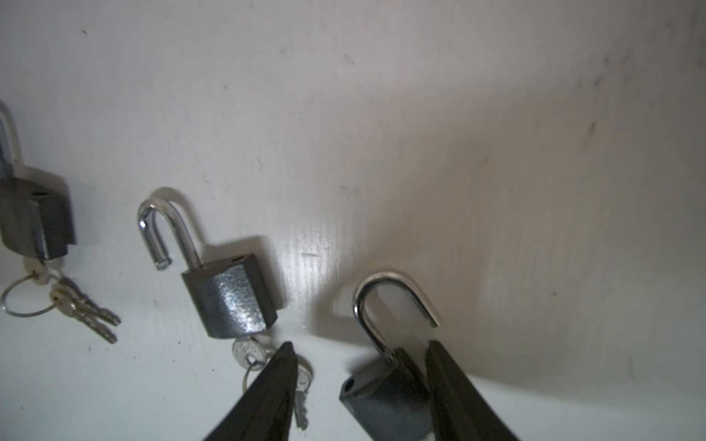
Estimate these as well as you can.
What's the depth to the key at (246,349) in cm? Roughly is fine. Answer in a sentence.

It's 11 centimeters away.

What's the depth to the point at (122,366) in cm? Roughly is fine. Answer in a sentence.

It's 14 centimeters away.

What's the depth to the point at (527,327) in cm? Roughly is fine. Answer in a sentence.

It's 9 centimeters away.

